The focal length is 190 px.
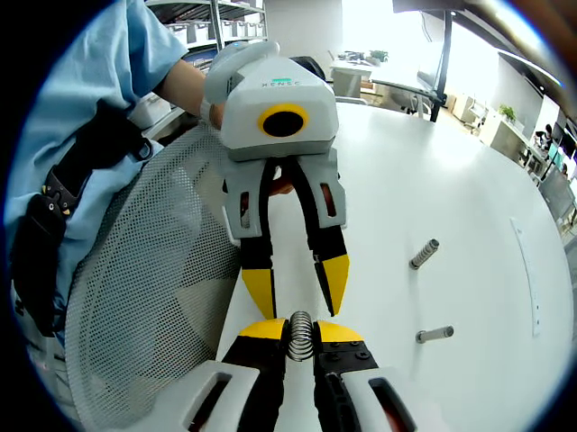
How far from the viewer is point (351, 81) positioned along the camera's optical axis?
184.1 centimetres

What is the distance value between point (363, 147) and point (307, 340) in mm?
402

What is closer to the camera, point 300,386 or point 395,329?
point 300,386

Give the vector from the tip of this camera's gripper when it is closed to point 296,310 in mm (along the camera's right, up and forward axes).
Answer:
(-4, -30, 79)

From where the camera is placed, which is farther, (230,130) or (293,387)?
(293,387)

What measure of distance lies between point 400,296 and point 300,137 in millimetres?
209

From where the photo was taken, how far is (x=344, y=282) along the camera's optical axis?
5.43 inches

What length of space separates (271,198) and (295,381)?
0.259 m

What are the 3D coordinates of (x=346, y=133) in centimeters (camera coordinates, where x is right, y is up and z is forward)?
(12.2, 23.4, 41.5)

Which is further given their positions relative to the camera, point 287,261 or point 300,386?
point 287,261

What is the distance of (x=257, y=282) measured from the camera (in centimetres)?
13.1

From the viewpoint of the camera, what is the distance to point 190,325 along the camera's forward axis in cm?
19.9

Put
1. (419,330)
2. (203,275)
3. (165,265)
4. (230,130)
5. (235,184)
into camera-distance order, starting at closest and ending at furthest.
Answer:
(230,130) < (235,184) < (419,330) < (165,265) < (203,275)

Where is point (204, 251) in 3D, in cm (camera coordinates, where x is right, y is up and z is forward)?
(-12.9, -3.1, 24.6)

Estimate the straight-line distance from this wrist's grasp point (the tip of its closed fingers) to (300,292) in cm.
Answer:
9.1

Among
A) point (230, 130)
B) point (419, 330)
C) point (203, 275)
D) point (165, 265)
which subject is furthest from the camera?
point (203, 275)

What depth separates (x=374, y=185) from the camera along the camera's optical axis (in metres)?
0.306

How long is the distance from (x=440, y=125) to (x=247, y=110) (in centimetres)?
77.1

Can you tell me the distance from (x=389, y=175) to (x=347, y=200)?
4.54 inches

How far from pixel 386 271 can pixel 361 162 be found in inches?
8.78

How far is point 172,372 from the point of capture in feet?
0.491

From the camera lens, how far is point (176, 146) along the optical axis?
0.625ft

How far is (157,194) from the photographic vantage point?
7.32 inches

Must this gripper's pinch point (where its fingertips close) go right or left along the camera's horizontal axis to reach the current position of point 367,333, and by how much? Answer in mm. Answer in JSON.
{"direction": "right", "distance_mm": 75}

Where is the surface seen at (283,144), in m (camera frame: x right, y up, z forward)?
(-0.008, 0.055, 0.115)

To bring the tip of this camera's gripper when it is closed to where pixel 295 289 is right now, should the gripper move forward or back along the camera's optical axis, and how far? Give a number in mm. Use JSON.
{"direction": "forward", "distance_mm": 93}

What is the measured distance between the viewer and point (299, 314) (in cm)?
11.4
